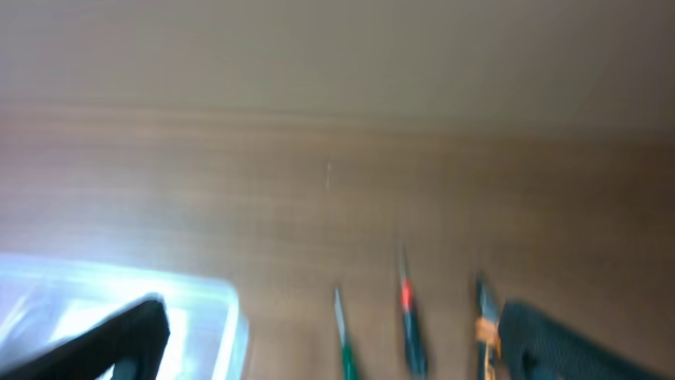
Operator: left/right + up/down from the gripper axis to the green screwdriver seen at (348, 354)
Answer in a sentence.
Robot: To point right at the green screwdriver seen at (348, 354), I need to shift 0.014 m to the right and 0.246 m down.
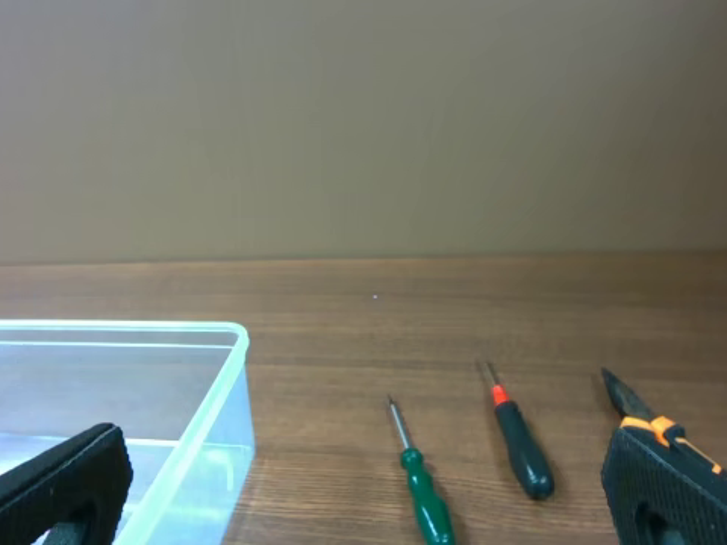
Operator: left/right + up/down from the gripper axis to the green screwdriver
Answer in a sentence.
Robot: To point right at the green screwdriver, I need to shift 0.035 m to the right and 0.168 m down.
